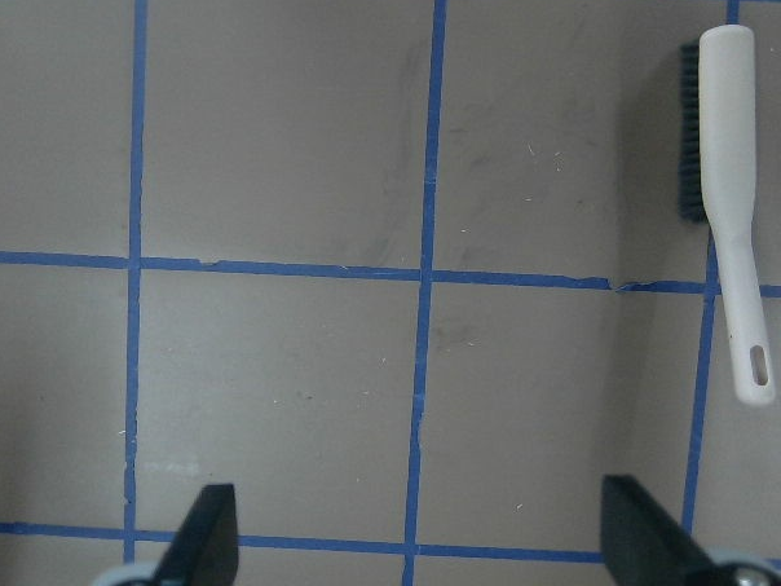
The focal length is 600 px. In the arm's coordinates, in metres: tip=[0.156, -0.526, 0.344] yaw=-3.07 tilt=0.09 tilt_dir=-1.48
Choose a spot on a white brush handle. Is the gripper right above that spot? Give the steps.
White brush handle: pixel (727, 45)
Going straight down, the gripper lands at: (389, 340)
Gap right in the image ≈ 0.250 m
Gap up in the image ≈ 0.218 m
Image right, in the arm's axes = (cos(yaw), sin(yaw)) = (cos(-3.07), sin(-3.07)) = (-0.997, -0.072)
Image up, in the arm's axes = (-sin(yaw), cos(yaw)) = (0.072, -0.997)
Move = gap right · image right + gap up · image up = 0.250 · (-0.997, -0.072) + 0.218 · (0.072, -0.997) = (-0.234, -0.235) m
New position = tip + move = (0.156, -0.526) + (-0.234, -0.235) = (-0.078, -0.761) m
Length of the move = √((-0.234)² + (-0.235)²) = 0.332 m
Lined up (within 0.02 m)? 0.332 ≥ 0.02, so no
